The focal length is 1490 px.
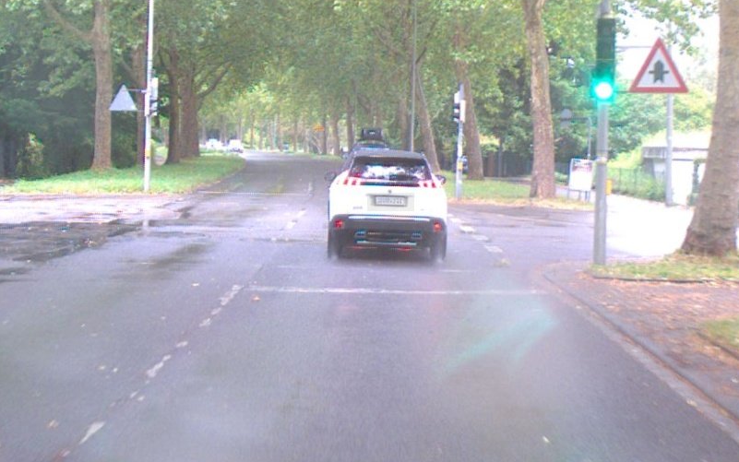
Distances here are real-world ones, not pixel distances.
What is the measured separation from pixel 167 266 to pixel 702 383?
10.4m

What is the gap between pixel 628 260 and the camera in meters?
22.1

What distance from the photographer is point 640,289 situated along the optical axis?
17015mm

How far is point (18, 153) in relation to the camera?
64965 millimetres

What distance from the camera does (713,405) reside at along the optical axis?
935 centimetres

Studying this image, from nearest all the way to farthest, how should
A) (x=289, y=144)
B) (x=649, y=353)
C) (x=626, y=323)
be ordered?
(x=649, y=353)
(x=626, y=323)
(x=289, y=144)

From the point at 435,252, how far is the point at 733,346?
10.1 metres

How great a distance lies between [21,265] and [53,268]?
3.39 feet

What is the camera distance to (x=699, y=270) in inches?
731

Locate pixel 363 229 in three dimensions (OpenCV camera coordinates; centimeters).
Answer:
(-8, -3, 2106)

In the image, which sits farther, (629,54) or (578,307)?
(629,54)

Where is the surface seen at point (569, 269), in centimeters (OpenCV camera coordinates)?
(274, 51, 2032)

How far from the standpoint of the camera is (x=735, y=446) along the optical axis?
7953mm

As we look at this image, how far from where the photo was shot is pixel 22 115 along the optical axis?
64.3 m

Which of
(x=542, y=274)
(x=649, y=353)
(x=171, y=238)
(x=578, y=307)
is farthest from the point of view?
(x=171, y=238)

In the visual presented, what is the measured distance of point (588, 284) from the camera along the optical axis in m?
17.6

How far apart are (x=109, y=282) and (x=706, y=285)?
7.00m

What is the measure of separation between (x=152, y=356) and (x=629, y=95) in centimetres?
1023

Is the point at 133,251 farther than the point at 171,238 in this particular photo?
No

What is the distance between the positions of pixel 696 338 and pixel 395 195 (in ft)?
30.6

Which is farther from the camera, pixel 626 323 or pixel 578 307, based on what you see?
pixel 578 307

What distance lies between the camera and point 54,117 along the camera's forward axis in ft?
238

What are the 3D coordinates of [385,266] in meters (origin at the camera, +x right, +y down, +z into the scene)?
(0.23, 0.48, 21.01)
